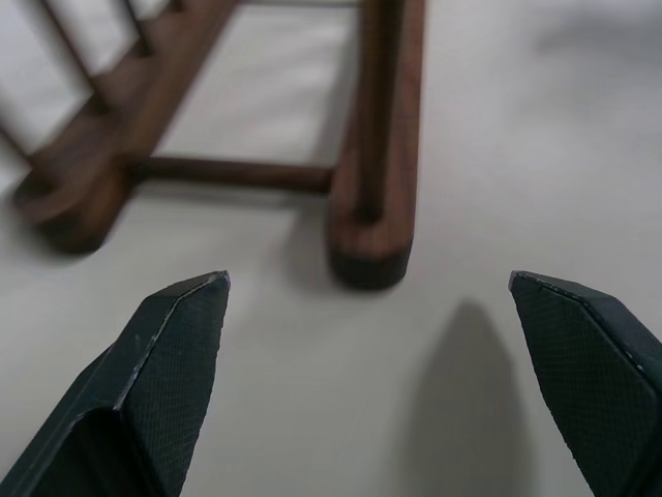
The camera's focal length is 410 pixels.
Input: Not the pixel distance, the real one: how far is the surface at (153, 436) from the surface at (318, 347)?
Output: 4.9 cm
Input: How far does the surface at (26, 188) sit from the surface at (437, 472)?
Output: 14.2 cm
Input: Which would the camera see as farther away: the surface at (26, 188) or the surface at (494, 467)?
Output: the surface at (26, 188)
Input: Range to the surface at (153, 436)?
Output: 6.1 cm
